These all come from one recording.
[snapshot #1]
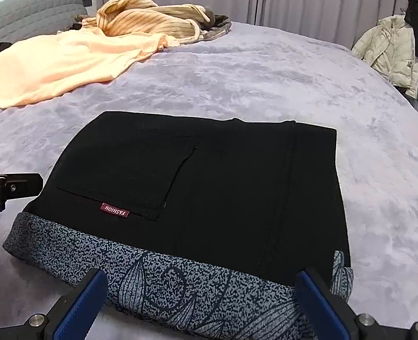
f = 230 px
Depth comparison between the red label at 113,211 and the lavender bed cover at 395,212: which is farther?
the lavender bed cover
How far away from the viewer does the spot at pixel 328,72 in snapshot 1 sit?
614 millimeters
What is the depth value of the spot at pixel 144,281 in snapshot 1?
120 millimeters
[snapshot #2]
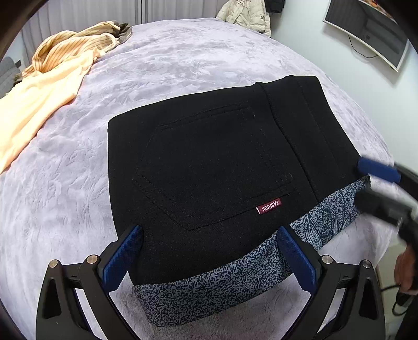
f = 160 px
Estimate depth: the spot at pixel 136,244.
90 millimeters
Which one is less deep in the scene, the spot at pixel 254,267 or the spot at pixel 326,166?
the spot at pixel 254,267
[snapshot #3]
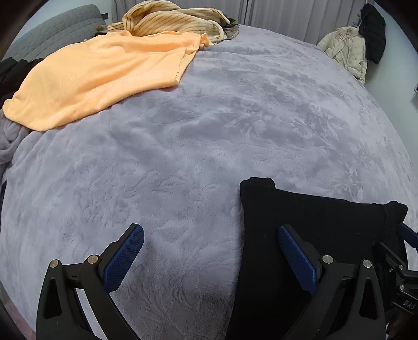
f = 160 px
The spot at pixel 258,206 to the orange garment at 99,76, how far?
427 millimeters
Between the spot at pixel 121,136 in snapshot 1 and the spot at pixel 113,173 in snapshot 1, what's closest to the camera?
the spot at pixel 113,173 in snapshot 1
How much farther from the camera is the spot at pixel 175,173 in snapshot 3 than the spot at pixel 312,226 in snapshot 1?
35 millimeters
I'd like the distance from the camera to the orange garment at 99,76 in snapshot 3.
259 millimeters
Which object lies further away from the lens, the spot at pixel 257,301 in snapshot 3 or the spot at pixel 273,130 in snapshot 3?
the spot at pixel 273,130 in snapshot 3
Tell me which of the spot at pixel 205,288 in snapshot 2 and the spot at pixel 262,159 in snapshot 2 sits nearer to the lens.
the spot at pixel 205,288 in snapshot 2
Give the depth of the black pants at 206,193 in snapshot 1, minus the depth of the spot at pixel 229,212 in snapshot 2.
57 millimeters
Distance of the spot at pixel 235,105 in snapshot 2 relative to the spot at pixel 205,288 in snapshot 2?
155 millimeters
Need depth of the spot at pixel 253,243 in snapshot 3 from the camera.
128 millimeters
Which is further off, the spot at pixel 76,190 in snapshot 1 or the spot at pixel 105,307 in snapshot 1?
the spot at pixel 76,190 in snapshot 1
